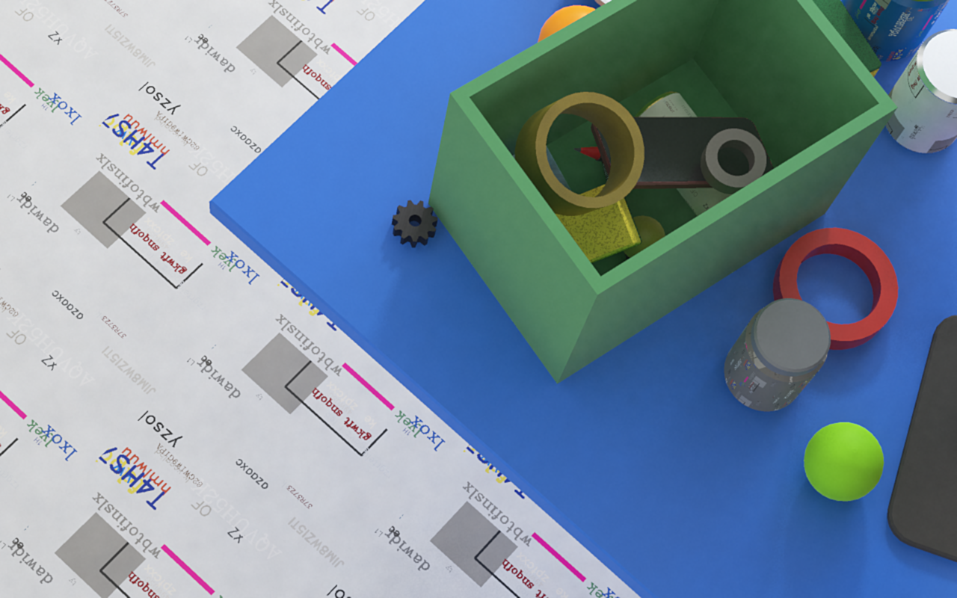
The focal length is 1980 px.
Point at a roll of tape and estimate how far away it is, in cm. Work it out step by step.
Location: (738, 143)
Opposite edges: (703, 177), (759, 142)
Apparent span = sqrt((759 - 703)^2 + (177 - 142)^2) = 66 px
Actual span: about 5.6 cm
Distance from the camera = focal length * actual span / apparent span = 1980 * 5.6 / 66 = 168.0 cm
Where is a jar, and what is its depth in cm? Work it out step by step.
Location: (777, 354)
Opposite edges: (744, 329), (810, 379)
Apparent span = sqrt((810 - 744)^2 + (379 - 329)^2) = 83 px
Actual span: about 6.8 cm
Distance from the camera = focal length * actual span / apparent span = 1980 * 6.8 / 83 = 162.2 cm
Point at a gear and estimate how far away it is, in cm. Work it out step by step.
Location: (417, 216)
Opposite edges: (392, 224), (436, 224)
Apparent span = 436 - 392 = 44 px
Actual span: about 3.9 cm
Distance from the camera = focal length * actual span / apparent span = 1980 * 3.9 / 44 = 175.5 cm
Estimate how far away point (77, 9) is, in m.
2.487
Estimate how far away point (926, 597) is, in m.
1.674
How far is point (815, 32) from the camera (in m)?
1.612
